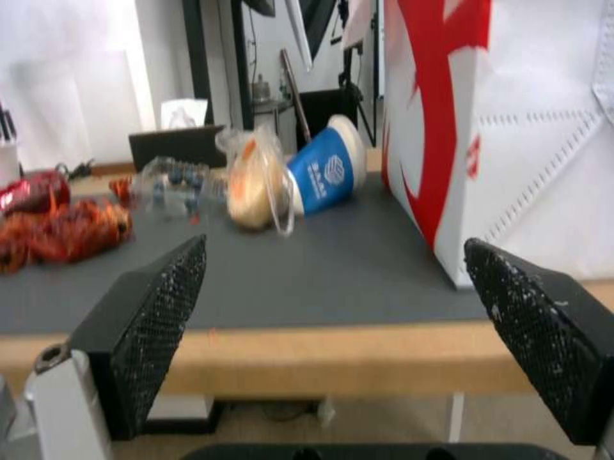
Give me the depth of the surface at (33, 337). (Unit: cm) Roughly is fine. Reply in plain English.
=> Seen from the camera, the surface at (33, 337) lies at a depth of 24 centimeters.
The surface at (139, 208) and the blue paper cup at (323, 170): which is further from the camera? Reply in plain English.
=> Of the pair the surface at (139, 208) and the blue paper cup at (323, 170), the one farther out is the surface at (139, 208).
How far off is the blue paper cup at (323, 170) from the surface at (256, 294) (cm)? Roughly is fine. Reply in plain English.
=> The Euclidean distance from the surface at (256, 294) to the blue paper cup at (323, 170) measures 20 centimeters.
40 centimeters: is the surface at (256, 294) farther than that from the camera? Yes or no?
=> No
What is the distance between the camera and the surface at (52, 237) (cm)? Roughly is fine. Reply in plain English.
=> In this image, the depth of the surface at (52, 237) is roughly 36 centimeters.
I want to know how far the surface at (440, 116) is from the camera. (Unit: cm) Roughly is fine. Reply in plain English.
=> The surface at (440, 116) appears at a camera distance of 24 centimeters.
What depth does the camera see the surface at (589, 179) at (cm)? Roughly is fine. Reply in plain English.
=> In this image, the depth of the surface at (589, 179) is roughly 21 centimeters.
What's the spatial distance between the surface at (33, 337) and the surface at (139, 208) (cm)? Roughly is fine. Reply in plain English.
=> The 3D distance between the surface at (33, 337) and the surface at (139, 208) comes to 29 centimeters.
